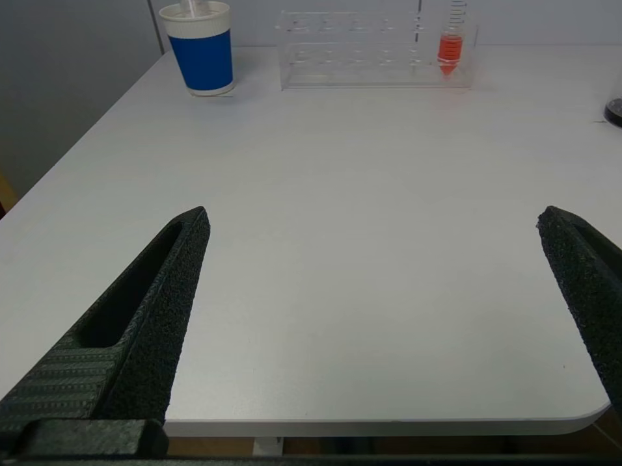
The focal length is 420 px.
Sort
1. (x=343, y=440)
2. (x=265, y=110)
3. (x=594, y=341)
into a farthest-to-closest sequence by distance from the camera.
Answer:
(x=265, y=110), (x=343, y=440), (x=594, y=341)

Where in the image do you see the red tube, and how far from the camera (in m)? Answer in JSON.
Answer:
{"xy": [450, 49], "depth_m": 0.496}

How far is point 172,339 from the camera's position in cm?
9.6

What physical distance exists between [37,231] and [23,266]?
0.041 meters

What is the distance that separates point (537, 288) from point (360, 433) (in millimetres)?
149

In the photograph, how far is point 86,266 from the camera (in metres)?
0.311

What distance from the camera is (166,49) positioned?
0.714 m

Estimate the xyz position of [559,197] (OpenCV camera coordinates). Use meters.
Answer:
(0.209, -0.029, 0.335)

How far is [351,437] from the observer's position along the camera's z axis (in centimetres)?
21.5

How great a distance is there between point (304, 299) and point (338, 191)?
0.397 feet

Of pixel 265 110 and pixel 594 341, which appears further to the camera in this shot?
pixel 265 110

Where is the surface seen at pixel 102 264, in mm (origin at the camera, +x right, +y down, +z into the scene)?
(-148, 23, 310)

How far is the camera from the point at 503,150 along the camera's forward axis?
1.299 feet

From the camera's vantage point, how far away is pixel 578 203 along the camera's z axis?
1.075 feet

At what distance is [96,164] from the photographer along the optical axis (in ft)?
1.384

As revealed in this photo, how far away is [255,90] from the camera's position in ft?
1.765

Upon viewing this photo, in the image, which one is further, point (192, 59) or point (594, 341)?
point (192, 59)
